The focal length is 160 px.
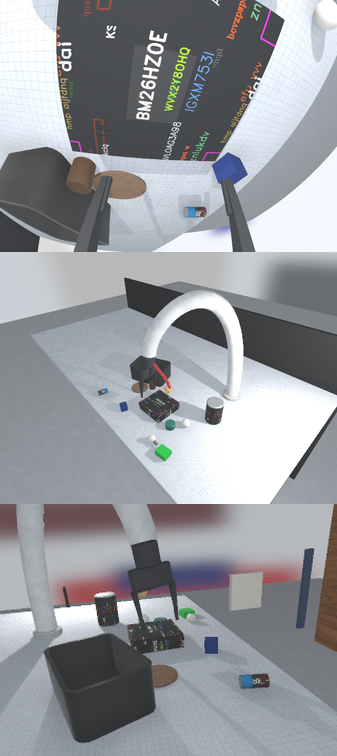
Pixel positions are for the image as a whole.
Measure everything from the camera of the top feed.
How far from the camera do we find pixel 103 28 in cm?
6.8

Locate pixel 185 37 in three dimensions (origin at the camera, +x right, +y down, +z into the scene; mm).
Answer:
(10, -49, 77)

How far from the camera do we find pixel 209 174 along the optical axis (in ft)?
0.802

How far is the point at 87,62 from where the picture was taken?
78 millimetres

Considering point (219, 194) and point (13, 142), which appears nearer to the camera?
point (13, 142)

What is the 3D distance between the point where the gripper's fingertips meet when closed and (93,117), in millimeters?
71

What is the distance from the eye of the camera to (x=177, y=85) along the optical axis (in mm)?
96

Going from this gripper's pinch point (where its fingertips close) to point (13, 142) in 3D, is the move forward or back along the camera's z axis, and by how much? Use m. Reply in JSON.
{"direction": "forward", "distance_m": 0.038}

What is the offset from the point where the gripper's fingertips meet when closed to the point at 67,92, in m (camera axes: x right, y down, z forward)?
(-0.065, -0.063, -0.026)

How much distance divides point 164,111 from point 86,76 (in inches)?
2.23

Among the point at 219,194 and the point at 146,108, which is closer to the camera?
the point at 146,108

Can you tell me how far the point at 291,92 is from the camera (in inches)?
6.16

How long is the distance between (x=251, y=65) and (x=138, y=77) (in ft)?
0.245

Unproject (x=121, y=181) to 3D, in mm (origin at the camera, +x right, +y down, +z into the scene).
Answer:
(-70, 82, 220)

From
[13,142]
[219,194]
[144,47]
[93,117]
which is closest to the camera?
[144,47]

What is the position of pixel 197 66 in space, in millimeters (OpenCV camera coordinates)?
(18, -36, 89)

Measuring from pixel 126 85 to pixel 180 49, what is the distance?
0.039 meters

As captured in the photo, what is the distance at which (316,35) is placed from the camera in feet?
0.345

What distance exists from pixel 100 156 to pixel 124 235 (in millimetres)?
495

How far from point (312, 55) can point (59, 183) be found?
0.352 metres

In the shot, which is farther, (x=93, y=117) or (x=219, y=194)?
(x=219, y=194)

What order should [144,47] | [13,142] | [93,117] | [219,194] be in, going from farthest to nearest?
[219,194] → [13,142] → [93,117] → [144,47]

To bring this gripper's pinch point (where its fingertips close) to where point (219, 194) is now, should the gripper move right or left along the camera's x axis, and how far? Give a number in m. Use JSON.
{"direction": "right", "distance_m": 0.111}

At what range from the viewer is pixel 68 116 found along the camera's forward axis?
99mm

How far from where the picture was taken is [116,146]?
12.3cm

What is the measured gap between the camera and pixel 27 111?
12.9cm

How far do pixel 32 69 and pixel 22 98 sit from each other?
4.0 cm
